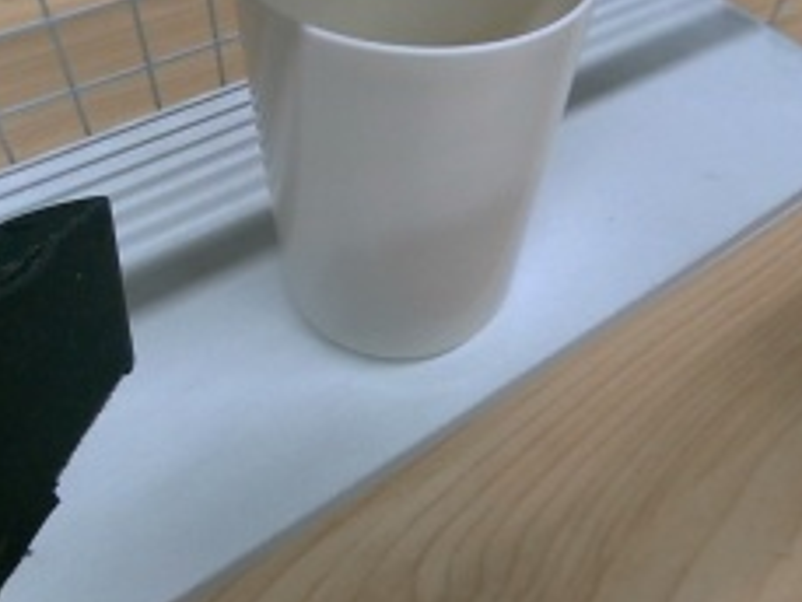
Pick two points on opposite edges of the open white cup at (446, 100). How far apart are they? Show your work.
Actual span ≈ 6.3 cm
Edge pixels: (262, 135), (572, 77)
Span in the image = √((572 − 262)² + (135 − 77)²) = 315 px
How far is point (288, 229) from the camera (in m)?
0.179
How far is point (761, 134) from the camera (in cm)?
27.7
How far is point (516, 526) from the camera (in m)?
0.193
